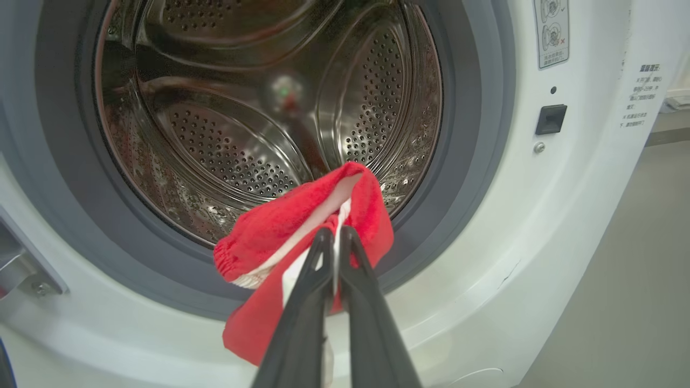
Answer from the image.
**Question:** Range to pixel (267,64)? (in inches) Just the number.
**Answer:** 17.4

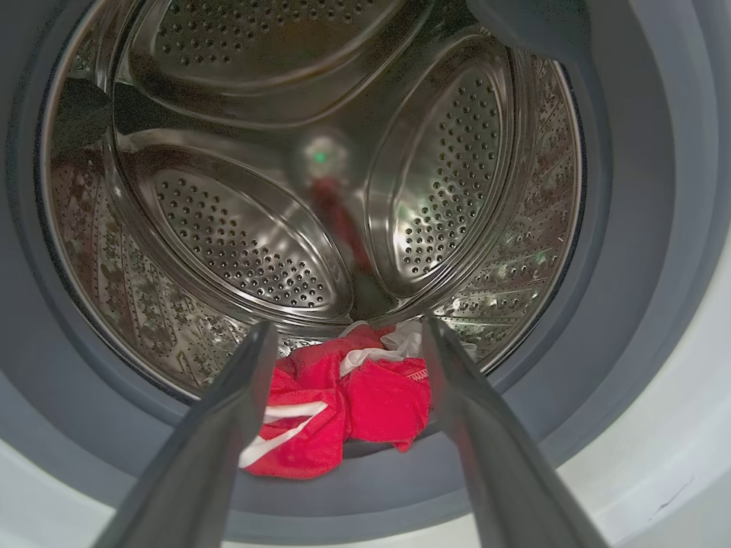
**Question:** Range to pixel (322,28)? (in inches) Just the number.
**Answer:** 15.6

